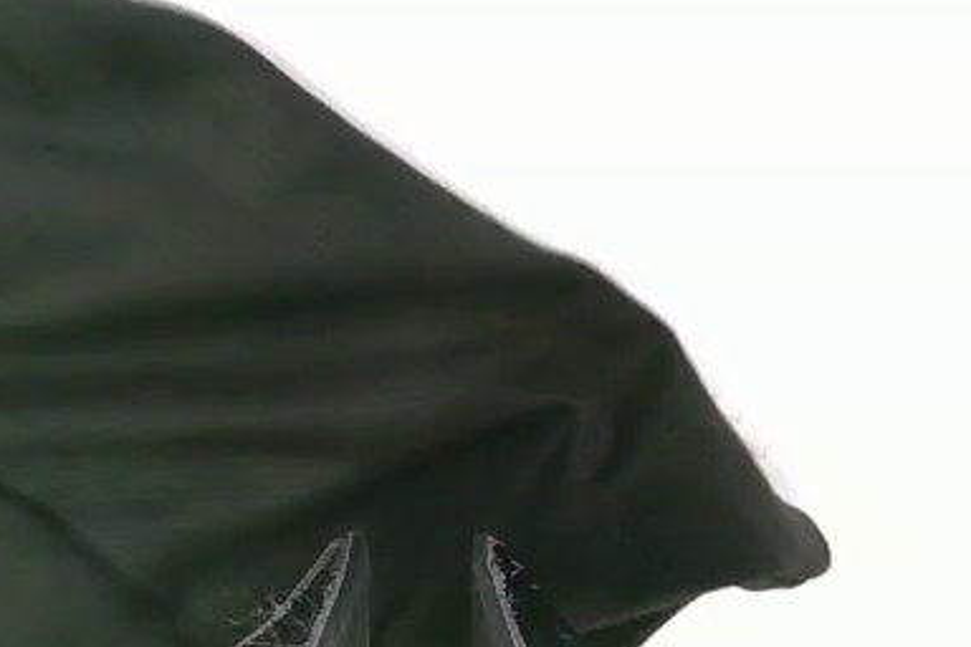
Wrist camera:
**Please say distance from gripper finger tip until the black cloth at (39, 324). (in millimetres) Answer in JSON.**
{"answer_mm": 66}

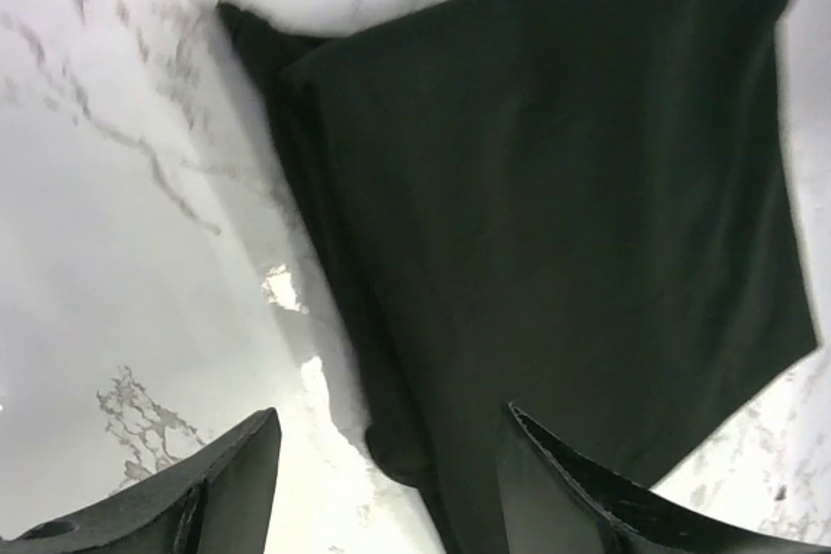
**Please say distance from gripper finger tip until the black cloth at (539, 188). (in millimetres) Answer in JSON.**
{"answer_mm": 103}

